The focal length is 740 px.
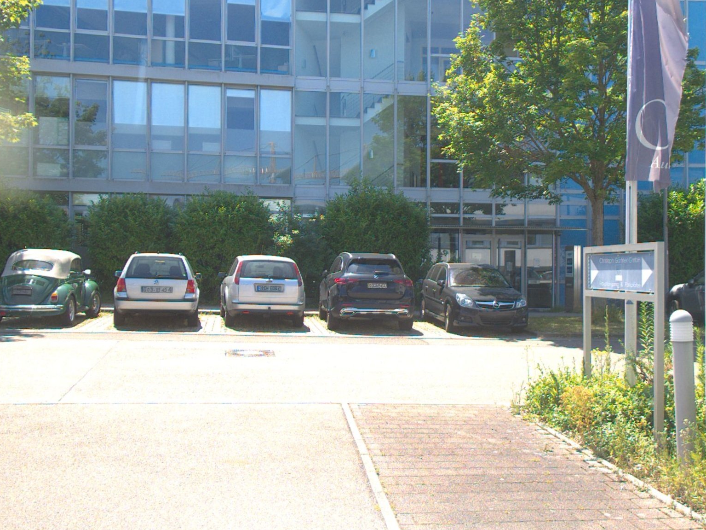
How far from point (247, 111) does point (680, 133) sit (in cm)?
2119

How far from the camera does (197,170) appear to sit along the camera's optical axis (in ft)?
82.8

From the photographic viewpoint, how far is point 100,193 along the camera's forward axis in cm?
2453

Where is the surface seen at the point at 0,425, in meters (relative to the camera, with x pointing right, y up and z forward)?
(-3.08, -1.34, 6.60)

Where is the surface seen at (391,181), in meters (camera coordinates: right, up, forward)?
(1.45, 2.96, 27.74)

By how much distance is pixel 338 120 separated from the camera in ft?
86.2

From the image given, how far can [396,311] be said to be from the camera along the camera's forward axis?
15783mm

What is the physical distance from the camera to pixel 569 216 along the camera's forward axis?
2691 centimetres

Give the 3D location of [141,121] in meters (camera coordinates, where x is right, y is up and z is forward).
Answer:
(-7.04, 4.54, 24.94)

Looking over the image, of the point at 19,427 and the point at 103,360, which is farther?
the point at 103,360

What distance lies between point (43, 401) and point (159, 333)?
6429 millimetres

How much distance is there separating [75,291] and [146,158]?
10189 millimetres

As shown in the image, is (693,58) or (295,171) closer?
(693,58)

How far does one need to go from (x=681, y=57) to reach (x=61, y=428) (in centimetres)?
686

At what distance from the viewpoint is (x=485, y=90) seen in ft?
64.0

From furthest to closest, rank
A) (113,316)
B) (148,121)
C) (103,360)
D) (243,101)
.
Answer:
(243,101) → (148,121) → (113,316) → (103,360)

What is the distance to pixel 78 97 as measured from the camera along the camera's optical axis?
1010 inches

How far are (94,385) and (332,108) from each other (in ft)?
79.7

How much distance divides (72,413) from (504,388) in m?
5.30

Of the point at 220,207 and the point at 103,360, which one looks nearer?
the point at 103,360

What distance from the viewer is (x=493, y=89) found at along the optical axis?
678 inches

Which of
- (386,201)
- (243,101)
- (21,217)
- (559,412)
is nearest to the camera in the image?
(559,412)

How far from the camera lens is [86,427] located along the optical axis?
22.0ft
